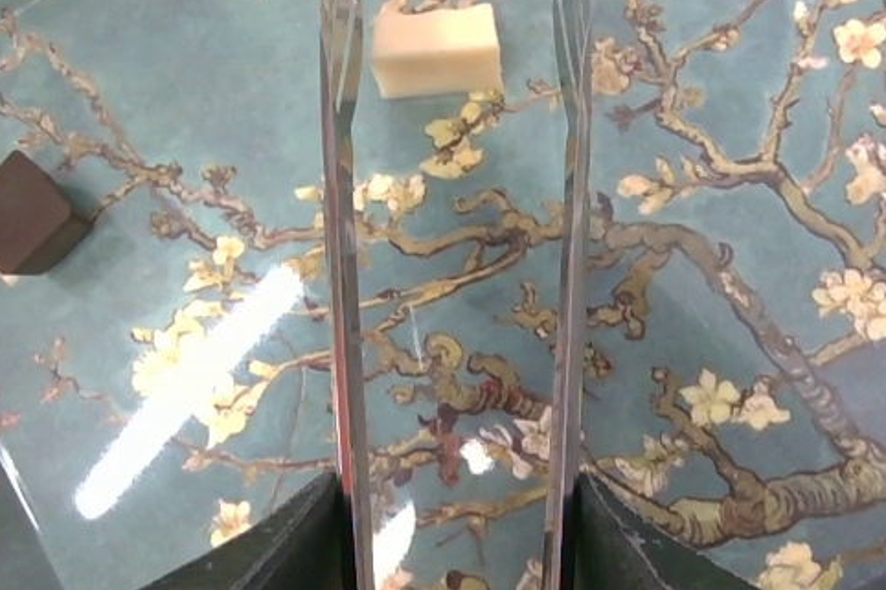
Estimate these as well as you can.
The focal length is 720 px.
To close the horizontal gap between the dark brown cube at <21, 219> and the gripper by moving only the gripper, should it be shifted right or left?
left
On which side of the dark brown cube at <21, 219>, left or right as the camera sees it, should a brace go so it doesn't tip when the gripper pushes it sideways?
left
